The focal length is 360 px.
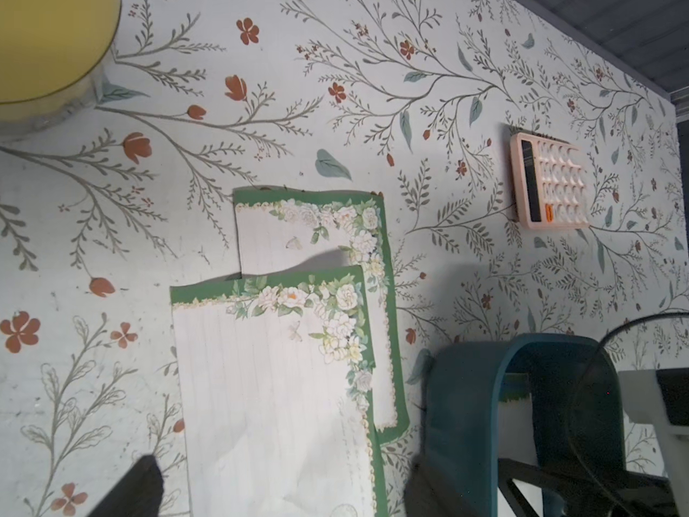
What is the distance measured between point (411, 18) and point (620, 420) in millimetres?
344

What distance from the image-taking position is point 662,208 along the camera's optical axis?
23.85 inches

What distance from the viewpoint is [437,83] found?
34.1 centimetres

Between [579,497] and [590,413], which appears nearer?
[579,497]

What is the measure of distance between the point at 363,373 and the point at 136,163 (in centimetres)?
19.2

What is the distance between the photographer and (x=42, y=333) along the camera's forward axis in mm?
151

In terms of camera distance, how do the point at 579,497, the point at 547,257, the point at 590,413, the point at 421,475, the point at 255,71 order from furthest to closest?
1. the point at 547,257
2. the point at 590,413
3. the point at 579,497
4. the point at 255,71
5. the point at 421,475

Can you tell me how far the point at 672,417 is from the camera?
23.8cm

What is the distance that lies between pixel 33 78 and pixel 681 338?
2.514 feet

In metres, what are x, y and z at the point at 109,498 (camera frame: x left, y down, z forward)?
(0.049, 0.047, 0.068)

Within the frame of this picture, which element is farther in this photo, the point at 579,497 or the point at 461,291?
the point at 461,291

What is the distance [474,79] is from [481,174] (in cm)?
8.6

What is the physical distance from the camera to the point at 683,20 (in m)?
0.56

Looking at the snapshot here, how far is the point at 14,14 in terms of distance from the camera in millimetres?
89

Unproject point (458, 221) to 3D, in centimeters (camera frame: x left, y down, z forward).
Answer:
(-9.5, -3.0, 34.0)

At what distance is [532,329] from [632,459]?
22.9 cm

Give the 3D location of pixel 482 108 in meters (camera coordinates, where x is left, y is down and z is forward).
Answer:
(-0.126, -0.133, 0.377)

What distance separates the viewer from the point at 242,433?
204 millimetres

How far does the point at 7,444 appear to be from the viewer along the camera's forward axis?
13.9 centimetres

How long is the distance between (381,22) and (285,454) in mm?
310

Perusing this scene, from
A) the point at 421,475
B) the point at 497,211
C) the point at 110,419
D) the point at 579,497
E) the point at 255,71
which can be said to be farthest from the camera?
the point at 497,211

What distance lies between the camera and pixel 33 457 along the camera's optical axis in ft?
0.47

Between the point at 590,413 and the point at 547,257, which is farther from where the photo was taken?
the point at 547,257
